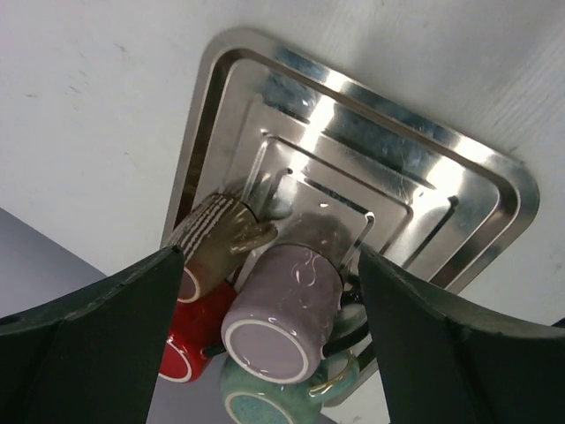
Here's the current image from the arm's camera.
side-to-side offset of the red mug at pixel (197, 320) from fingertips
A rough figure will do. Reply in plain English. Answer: 0.08m left to line up with the red mug at pixel (197, 320).
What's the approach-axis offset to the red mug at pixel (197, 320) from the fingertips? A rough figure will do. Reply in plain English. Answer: About 0.05m.
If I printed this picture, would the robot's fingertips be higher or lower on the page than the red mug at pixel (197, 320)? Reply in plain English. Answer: The robot's fingertips are higher in the picture.
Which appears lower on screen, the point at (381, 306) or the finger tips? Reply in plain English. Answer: In the camera image, the point at (381, 306) appears lower than the finger tips.
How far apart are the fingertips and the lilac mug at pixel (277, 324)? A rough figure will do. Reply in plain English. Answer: Roughly 0.12m.
